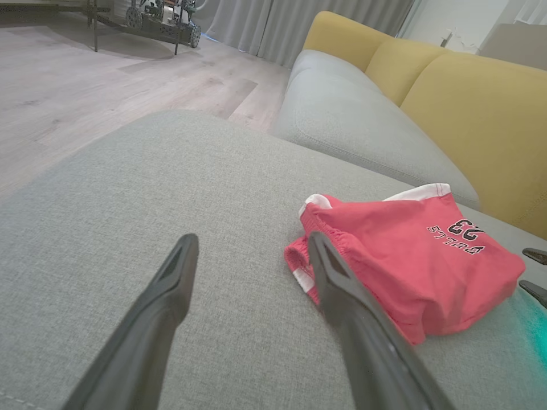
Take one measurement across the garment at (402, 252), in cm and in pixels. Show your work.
Actual size ≈ 21.2 cm
Edges: (300, 210), (508, 296)
Apparent size = √((508 − 300)² + (296 − 210)²) = 225 px
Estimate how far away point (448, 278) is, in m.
0.232
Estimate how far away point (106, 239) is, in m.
0.226
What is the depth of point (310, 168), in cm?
41.7
